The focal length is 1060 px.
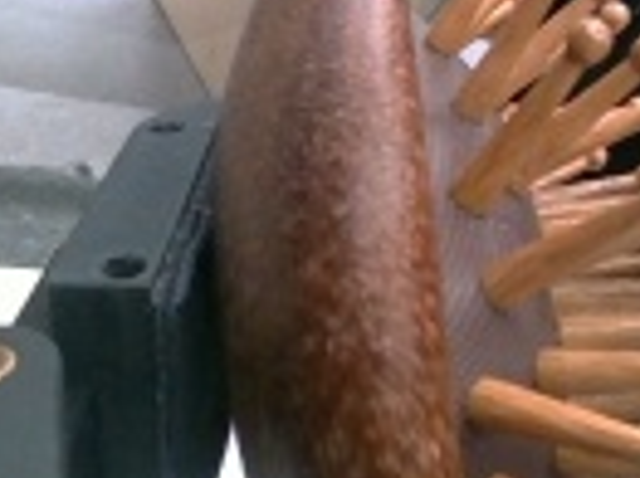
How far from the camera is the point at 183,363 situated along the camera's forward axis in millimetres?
85

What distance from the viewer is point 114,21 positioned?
188.8 cm

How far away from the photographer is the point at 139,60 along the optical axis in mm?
1820

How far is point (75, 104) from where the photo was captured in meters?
1.63

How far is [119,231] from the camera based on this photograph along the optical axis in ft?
0.29

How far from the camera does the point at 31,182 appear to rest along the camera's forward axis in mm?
1438

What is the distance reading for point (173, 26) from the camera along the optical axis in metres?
1.97
